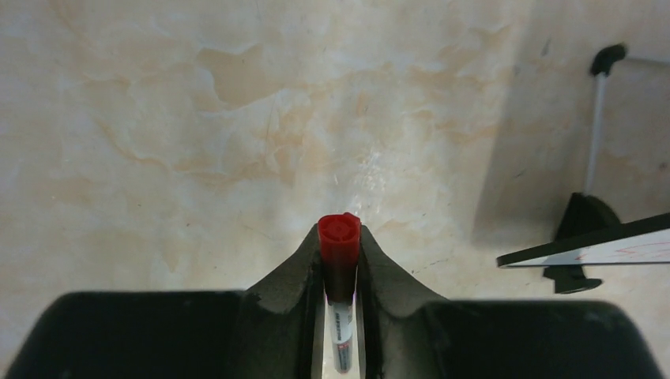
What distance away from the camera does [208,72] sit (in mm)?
168

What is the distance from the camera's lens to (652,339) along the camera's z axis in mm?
317

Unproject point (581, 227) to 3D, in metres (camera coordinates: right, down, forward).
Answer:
(0.168, 0.026, 0.235)

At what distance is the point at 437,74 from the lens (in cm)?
20.0

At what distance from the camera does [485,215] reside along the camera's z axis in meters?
0.233

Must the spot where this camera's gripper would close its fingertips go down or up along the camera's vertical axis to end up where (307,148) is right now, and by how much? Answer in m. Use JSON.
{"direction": "up", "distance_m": 0.042}

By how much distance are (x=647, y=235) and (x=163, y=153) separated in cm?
22.0

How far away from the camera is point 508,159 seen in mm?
228

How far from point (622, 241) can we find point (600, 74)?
0.144 meters

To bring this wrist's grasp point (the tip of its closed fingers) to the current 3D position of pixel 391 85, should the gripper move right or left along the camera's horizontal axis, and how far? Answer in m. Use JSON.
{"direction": "right", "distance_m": 0.029}

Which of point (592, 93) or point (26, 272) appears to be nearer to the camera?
point (26, 272)

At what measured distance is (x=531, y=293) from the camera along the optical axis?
26.1cm

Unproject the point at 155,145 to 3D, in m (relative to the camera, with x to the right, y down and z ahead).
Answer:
(-0.092, -0.022, 0.169)

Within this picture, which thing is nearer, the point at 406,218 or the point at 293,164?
the point at 293,164

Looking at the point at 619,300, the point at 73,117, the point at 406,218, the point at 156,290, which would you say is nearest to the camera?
the point at 73,117

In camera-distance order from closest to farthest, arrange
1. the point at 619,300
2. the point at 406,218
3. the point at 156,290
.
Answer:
the point at 156,290 < the point at 406,218 < the point at 619,300

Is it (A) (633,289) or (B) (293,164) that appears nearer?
(B) (293,164)

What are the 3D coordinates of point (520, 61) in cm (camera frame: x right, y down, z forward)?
(11.3, -8.1, 21.3)

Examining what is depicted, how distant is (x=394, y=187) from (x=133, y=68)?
0.495ft

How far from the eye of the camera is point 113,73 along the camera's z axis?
0.516ft

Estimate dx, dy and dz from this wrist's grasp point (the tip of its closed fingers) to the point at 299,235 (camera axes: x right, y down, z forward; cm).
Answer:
(-2.4, 0.8, 5.1)

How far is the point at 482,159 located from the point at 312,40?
0.130m

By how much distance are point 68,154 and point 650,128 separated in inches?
14.91

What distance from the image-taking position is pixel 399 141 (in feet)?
0.667

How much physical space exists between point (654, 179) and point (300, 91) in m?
0.290

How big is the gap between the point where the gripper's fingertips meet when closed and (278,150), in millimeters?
64

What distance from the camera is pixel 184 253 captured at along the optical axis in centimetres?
18.5
